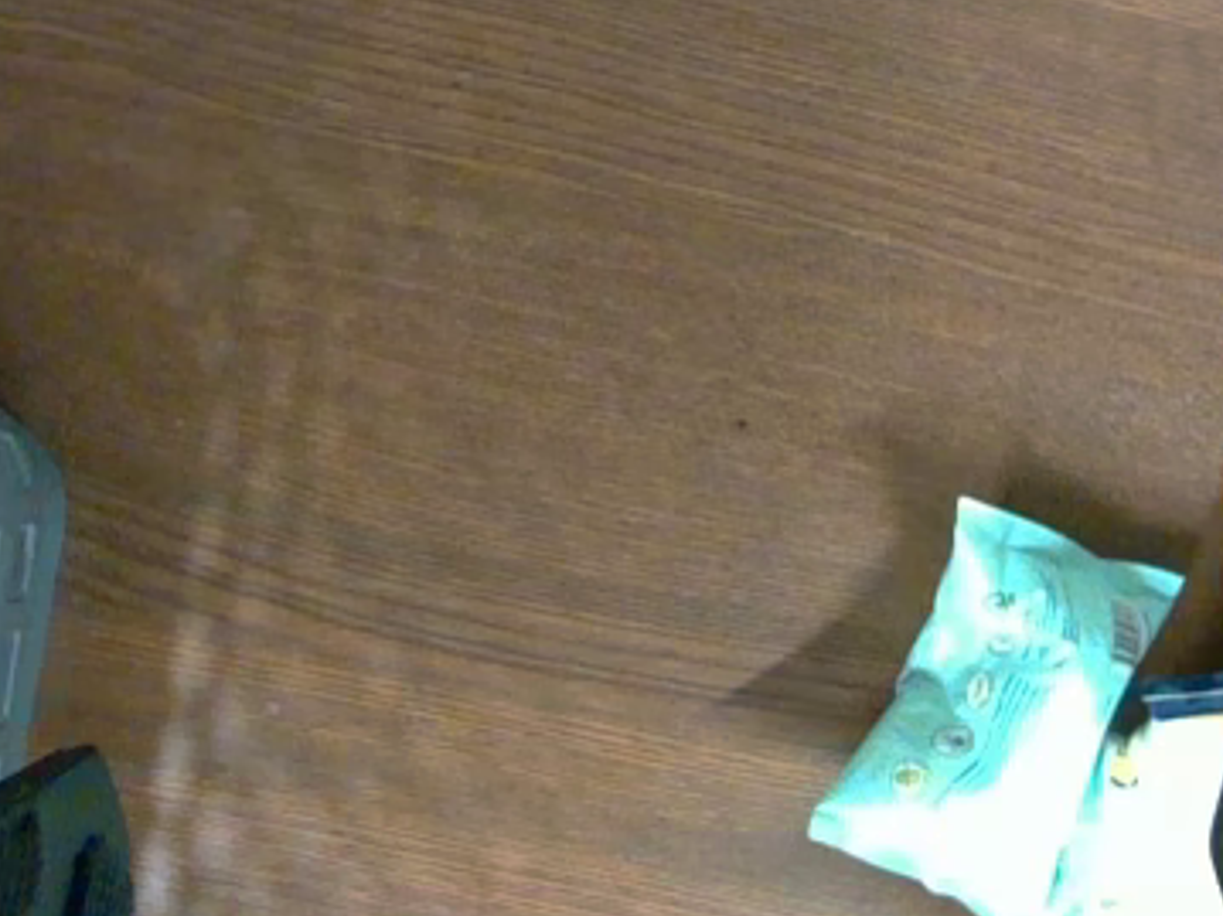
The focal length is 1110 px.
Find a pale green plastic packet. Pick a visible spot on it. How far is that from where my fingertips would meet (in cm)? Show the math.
Where the fingertips would meet: at (668, 802), depth ≈ 9.5 cm
Pale green plastic packet: at (958, 801), depth ≈ 33.2 cm
Forward = object depth - fingertip depth = 33.2 - 9.5 = 23.7 cm
Right of the fingertips ≈ 8.5 cm
Down from the fingertips ≈ 8.4 cm
Distance = sqrt(forward^2 + right^2 + down^2) = sqrt(23.7^2 + 8.5^2 + 8.4^2) = 26.5 cm
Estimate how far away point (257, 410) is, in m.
0.370
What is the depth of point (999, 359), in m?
0.386
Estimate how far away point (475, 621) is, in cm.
37.1
